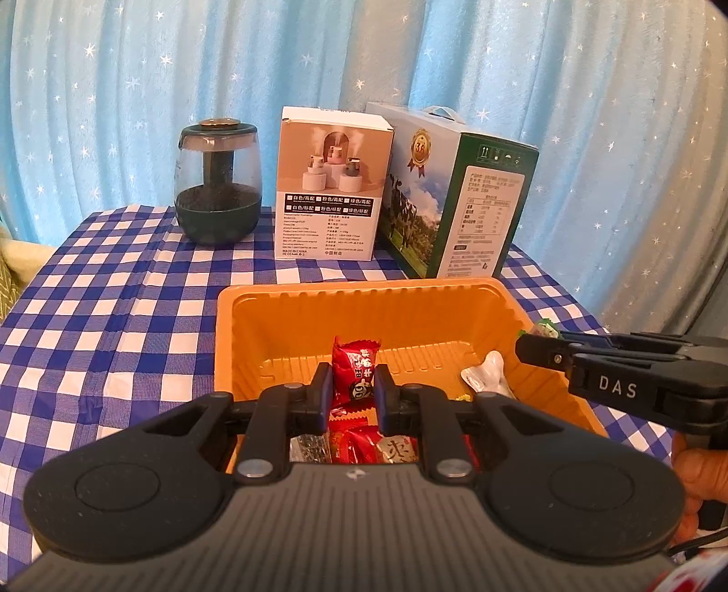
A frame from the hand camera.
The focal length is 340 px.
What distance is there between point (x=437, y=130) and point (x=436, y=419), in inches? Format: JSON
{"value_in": 13.6}
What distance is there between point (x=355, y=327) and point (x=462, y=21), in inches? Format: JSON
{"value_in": 25.2}
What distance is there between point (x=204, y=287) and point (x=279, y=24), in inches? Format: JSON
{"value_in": 20.8}
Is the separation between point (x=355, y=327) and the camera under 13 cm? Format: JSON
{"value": false}
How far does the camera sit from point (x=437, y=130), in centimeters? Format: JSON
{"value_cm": 34.5}
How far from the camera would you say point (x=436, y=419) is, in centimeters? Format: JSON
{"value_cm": 8.1}
